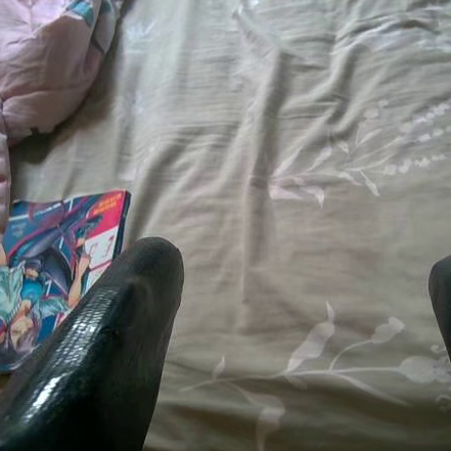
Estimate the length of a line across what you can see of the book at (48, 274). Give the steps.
Real size ≈ 21.0 cm
Endpoints: (12, 371), (78, 197)
Size in pixels = √((78 - 12)² + (371 - 197)²) = 186 px
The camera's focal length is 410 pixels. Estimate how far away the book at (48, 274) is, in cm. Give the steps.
Depth = focal length × real size / size in pixels = 410 × 21.0 / 186 = 46.3 cm
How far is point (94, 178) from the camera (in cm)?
52.4
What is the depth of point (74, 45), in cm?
56.0
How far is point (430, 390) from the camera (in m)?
0.328
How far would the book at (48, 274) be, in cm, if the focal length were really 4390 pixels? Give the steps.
Depth = focal length × real size / size in pixels = 4390 × 21.0 / 186 = 495.6 cm
